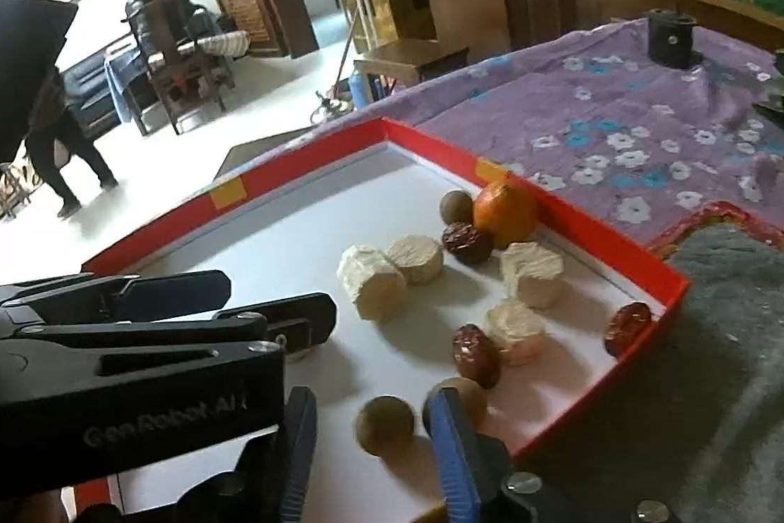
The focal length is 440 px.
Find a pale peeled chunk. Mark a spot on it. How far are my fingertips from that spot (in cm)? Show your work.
Where the fingertips would meet: at (370, 409), depth ≈ 12.9 cm
Pale peeled chunk: at (372, 282), depth ≈ 18.6 cm
Forward = object depth − fingertip depth = 18.6 − 12.9 = 5.7 cm
Right of the fingertips ≈ 0.1 cm
Down from the fingertips ≈ -4.0 cm
Total distance = √(forward² + right² + down²) = √(5.7² + 0.1² + (-4.0)²) = 7.0 cm
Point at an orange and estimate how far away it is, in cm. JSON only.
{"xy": [505, 208], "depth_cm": 20.3}
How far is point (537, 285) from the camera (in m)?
0.180
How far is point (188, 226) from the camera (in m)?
0.289
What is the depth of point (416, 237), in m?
0.214
